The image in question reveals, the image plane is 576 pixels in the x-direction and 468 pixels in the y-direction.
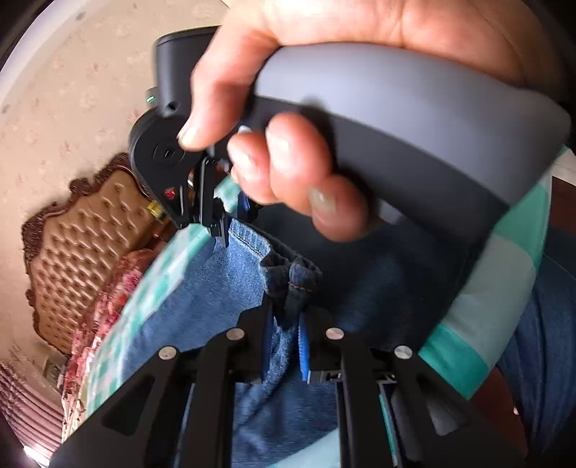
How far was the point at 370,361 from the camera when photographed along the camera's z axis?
0.202 ft

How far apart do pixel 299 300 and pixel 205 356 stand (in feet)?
0.19

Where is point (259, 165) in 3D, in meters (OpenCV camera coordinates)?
(-0.009, -0.023, 0.069)

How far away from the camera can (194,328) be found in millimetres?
181

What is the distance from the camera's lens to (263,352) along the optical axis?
0.240 feet

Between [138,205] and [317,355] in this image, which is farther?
[138,205]

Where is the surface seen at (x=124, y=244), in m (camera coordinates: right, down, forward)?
(-1.152, 0.058, 1.268)

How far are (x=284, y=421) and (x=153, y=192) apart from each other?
0.540 feet

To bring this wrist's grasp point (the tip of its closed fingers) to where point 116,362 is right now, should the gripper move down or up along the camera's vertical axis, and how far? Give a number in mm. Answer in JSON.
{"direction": "down", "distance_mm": 236}

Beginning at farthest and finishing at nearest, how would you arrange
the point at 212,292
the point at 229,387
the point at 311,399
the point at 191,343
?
1. the point at 212,292
2. the point at 191,343
3. the point at 311,399
4. the point at 229,387

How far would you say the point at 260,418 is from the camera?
0.324 feet

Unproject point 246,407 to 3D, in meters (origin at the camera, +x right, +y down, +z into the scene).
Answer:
(-0.025, 0.107, 0.107)

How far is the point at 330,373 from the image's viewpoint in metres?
0.07

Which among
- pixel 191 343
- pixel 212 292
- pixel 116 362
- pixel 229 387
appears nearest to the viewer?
pixel 229 387

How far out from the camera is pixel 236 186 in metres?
0.44

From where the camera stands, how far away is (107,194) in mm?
1109

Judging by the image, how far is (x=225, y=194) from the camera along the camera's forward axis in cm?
45.7

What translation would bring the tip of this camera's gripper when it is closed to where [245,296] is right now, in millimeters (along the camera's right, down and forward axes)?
(-33, 13, 39)

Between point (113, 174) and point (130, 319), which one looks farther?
point (113, 174)

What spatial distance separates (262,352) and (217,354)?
0.055 ft

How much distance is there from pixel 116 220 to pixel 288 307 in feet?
5.26

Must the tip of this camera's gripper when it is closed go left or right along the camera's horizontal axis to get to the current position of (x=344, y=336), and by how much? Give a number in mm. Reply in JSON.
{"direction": "right", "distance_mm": 22}

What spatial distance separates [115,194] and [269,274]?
5.121ft

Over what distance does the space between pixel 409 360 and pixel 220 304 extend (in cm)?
15.9

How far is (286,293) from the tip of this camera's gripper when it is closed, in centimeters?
1.8

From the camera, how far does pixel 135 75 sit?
37.83 inches
